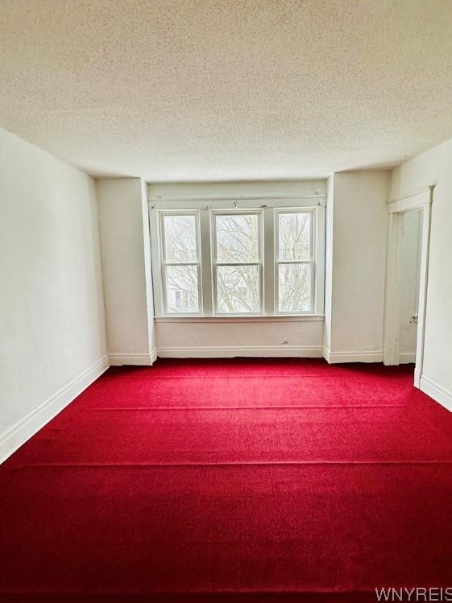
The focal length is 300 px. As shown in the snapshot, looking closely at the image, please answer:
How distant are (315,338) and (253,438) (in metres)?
2.27

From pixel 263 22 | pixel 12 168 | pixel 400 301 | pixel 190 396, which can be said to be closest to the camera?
pixel 263 22

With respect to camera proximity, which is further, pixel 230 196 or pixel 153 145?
pixel 230 196

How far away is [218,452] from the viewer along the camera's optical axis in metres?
2.30

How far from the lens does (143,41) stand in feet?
4.77

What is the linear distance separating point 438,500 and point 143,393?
2.67 m

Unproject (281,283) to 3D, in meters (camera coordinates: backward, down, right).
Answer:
(-4.36, -0.25, 0.80)

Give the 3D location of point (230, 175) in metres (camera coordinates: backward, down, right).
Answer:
(-3.83, -1.59, 0.05)

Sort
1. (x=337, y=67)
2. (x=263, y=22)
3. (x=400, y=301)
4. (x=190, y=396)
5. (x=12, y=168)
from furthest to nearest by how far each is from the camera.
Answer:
1. (x=400, y=301)
2. (x=190, y=396)
3. (x=12, y=168)
4. (x=337, y=67)
5. (x=263, y=22)

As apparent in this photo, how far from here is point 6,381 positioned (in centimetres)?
231

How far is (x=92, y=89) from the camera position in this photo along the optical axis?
73.0 inches

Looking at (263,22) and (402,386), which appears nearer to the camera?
(263,22)

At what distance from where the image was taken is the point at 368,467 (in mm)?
2097

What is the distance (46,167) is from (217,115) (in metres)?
1.75

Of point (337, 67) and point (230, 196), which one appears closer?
point (337, 67)

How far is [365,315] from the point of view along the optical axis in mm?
4026

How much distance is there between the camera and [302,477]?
6.62 ft

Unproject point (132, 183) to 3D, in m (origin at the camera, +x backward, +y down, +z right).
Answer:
(-3.93, -1.52, -1.20)

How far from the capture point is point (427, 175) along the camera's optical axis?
10.1ft

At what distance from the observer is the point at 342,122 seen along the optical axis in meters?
2.37

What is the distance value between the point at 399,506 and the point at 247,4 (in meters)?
2.64

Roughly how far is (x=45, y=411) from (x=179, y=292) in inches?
88.4

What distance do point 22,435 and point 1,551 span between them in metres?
1.06
